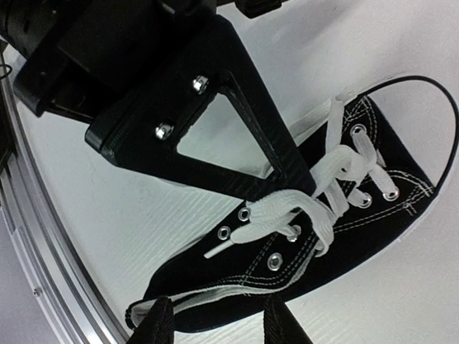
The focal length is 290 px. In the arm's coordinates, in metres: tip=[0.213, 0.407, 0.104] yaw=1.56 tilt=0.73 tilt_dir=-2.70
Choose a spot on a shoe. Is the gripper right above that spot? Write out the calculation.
Shoe: at (308, 253)
Going straight down, the gripper lands at: (259, 276)
Gap right in the image ≈ 0.026 m
Gap up in the image ≈ 0.013 m
Image right, in the arm's axes = (cos(yaw), sin(yaw)) = (cos(1.56), sin(1.56)) = (0.011, 1.000)
Image up, in the arm's axes = (-sin(yaw), cos(yaw)) = (-1.000, 0.011)
Move = gap right * image right + gap up * image up = 0.026 * (0.011, 1.000) + 0.013 * (-1.000, 0.011) = (-0.013, 0.026) m
New position = tip + move = (0.213, 0.407) + (-0.013, 0.026) = (0.200, 0.433) m
Length of the move = sqrt((-0.013)^2 + 0.026^2) = 0.029 m
Lined up (within 0.02 m)? 0.029 >= 0.02, so no
